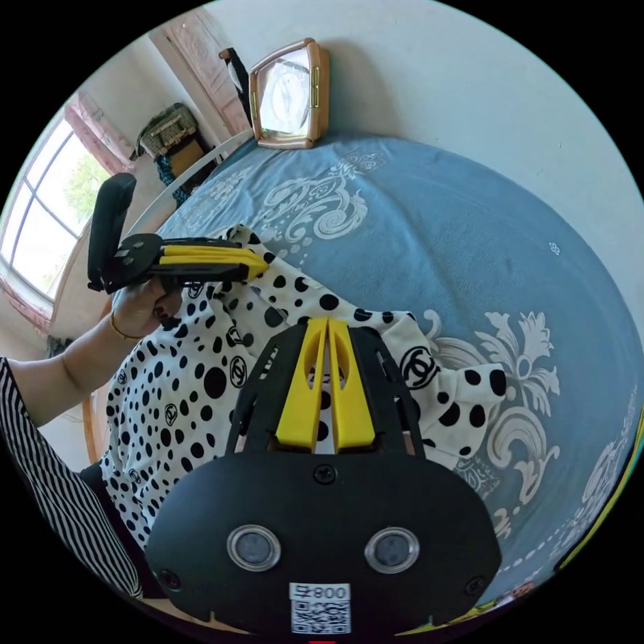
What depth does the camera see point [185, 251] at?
~7.4in
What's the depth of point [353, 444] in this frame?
~2.2in
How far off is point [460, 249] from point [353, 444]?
~10.0in
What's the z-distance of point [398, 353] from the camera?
~6.0in
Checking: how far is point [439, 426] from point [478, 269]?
~7.2in
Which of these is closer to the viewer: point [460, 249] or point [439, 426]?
point [439, 426]
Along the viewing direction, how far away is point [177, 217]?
~21.2in
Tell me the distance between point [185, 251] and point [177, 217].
~23.8in
